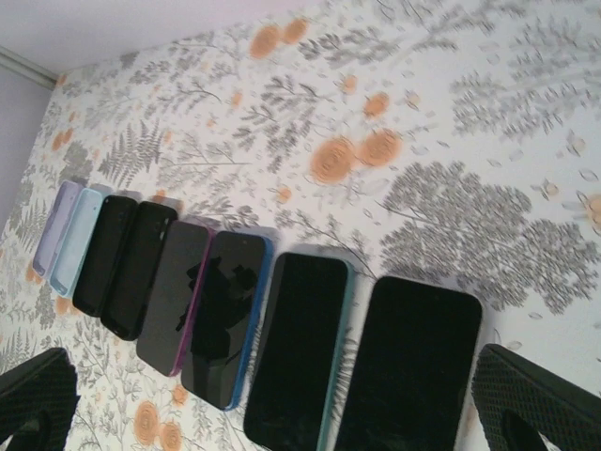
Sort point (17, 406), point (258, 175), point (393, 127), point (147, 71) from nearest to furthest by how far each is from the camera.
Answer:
point (17, 406), point (393, 127), point (258, 175), point (147, 71)

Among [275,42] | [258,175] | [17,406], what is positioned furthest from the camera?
[275,42]

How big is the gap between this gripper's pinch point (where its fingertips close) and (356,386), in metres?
0.19

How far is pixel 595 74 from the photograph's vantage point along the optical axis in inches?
9.49

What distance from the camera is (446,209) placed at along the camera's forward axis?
269 mm

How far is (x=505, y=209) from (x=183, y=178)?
326 mm

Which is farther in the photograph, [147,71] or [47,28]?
[47,28]

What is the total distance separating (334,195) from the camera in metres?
0.32

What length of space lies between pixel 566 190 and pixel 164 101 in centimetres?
45.2

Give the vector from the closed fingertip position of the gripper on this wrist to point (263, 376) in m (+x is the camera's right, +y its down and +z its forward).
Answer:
(-0.024, 0.081, 0.211)

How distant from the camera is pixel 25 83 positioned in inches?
31.35

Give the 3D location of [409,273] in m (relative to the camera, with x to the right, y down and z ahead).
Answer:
(0.071, 0.032, 0.271)

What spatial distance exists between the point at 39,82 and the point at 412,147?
33.55 inches

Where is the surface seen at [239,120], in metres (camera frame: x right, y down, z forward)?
(-0.063, -0.109, 0.416)

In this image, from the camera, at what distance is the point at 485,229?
0.25 metres

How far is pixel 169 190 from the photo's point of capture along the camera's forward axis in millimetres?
458

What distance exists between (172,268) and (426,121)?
0.896 feet

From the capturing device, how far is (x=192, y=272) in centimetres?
38.1

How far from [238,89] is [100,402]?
377 millimetres

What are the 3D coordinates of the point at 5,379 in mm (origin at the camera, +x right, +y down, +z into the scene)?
(-56, 29, 72)

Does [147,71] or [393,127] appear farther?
[147,71]

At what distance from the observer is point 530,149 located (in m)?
0.25

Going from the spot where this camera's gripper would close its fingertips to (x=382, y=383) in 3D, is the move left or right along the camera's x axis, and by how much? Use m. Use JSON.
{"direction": "right", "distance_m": 0.056}

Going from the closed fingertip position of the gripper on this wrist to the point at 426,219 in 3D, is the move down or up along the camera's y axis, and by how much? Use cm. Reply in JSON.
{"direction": "up", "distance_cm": 3.9}

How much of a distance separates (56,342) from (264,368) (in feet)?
1.23

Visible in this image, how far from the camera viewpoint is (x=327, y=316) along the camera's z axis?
0.29 metres
